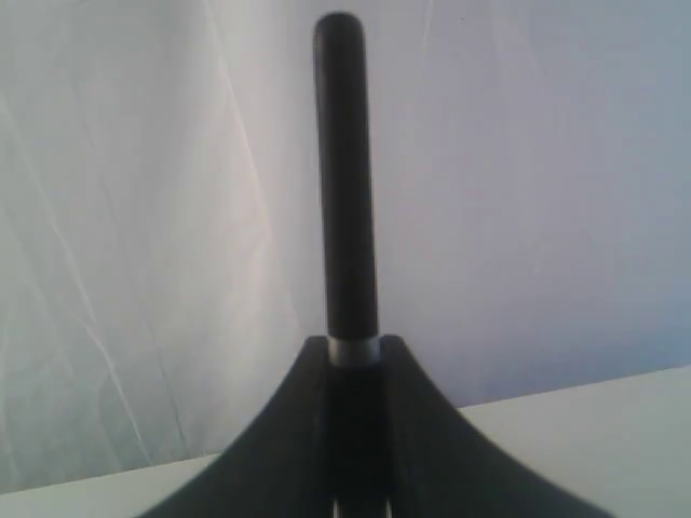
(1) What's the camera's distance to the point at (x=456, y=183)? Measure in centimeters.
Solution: 50.7cm
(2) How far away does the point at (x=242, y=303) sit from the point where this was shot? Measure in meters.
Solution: 0.564m
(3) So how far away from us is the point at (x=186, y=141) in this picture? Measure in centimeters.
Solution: 52.1cm
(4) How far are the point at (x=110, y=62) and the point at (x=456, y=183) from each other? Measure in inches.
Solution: 13.6in
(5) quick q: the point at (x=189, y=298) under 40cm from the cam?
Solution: no
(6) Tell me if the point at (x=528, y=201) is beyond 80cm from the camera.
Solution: no
